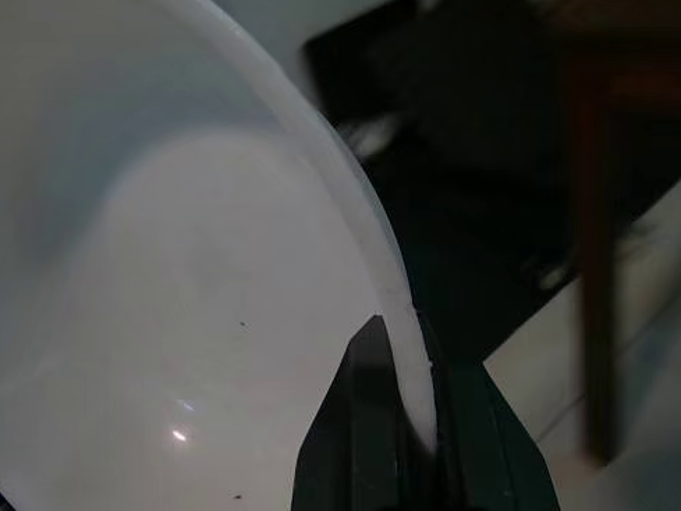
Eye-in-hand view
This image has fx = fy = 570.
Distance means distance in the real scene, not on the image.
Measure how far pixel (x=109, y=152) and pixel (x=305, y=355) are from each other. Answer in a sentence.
The 3D distance between pixel (x=109, y=152) and pixel (x=305, y=355) comes to 6.2 centimeters.

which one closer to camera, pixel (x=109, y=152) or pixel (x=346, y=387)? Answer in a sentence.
Of pixel (x=109, y=152) and pixel (x=346, y=387), the shallower in depth is pixel (x=346, y=387).

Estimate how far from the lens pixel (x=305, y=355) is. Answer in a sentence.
Along the camera's viewing axis, pixel (x=305, y=355) is 11.8 centimeters out.

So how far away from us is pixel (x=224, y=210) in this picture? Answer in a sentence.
Along the camera's viewing axis, pixel (x=224, y=210) is 11.8 centimeters out.

